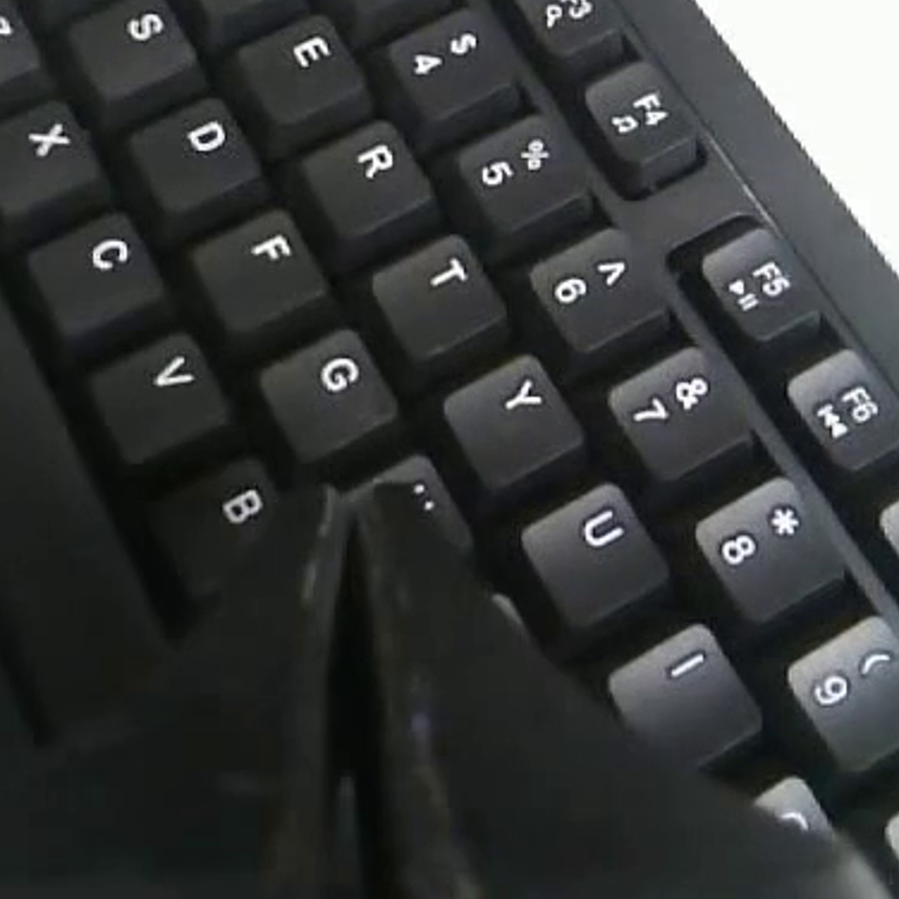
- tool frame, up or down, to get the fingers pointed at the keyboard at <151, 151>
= up
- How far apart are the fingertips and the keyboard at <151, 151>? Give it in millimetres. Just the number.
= 71
